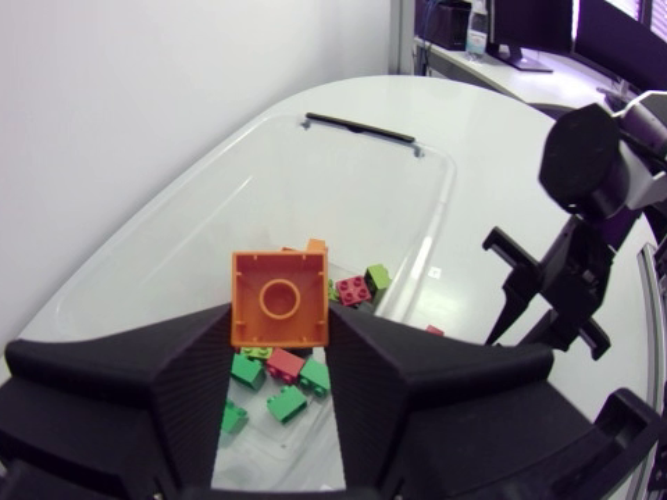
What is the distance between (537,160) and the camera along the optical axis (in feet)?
1.845

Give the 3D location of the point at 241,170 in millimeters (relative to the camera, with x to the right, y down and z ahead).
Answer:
(-83, -72, 270)

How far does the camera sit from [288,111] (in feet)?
2.180

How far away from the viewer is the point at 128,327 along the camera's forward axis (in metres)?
0.198

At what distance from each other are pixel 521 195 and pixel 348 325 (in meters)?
0.541

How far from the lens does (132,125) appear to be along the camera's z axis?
39.6cm

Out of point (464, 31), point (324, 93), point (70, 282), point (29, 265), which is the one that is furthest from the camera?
point (464, 31)

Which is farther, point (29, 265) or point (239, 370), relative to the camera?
point (29, 265)

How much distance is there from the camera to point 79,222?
14.37 inches

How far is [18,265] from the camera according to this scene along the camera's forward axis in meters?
0.278

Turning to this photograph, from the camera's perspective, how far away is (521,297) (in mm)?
233

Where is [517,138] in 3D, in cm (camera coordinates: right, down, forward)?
(44.3, -24.5, 61.5)

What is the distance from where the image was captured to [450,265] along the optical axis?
1.285 feet

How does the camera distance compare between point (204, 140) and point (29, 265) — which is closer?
point (29, 265)

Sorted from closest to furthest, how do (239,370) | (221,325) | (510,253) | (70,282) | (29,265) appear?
(221,325), (510,253), (239,370), (29,265), (70,282)

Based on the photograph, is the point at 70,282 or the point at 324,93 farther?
the point at 324,93

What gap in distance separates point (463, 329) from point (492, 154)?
15.67 inches

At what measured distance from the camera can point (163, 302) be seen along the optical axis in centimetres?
22.7

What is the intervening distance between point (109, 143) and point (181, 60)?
0.647ft

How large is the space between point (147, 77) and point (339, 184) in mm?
368

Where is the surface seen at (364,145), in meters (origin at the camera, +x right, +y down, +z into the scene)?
(0.030, -0.092, 0.269)

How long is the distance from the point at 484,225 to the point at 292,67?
626 mm
